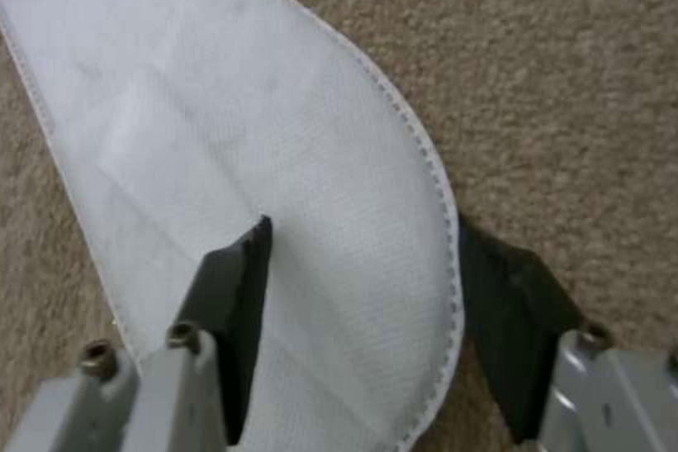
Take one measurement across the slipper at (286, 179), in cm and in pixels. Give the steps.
Physical span ≈ 12.2 cm
Opposite edges: (93, 258), (421, 125)
Span in the image = √((421 − 93)² + (258 − 125)²) = 354 px
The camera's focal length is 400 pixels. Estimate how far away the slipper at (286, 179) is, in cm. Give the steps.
Distance from the camera = focal length × physical span ÷ span in the image = 400 × 12.2 ÷ 354 = 13.8 cm
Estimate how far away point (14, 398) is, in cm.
14.6
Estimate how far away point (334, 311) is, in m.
0.125
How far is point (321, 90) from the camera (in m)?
0.138
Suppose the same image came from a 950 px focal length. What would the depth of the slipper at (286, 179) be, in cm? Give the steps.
Distance from the camera = focal length × physical span ÷ span in the image = 950 × 12.2 ÷ 354 = 32.7 cm
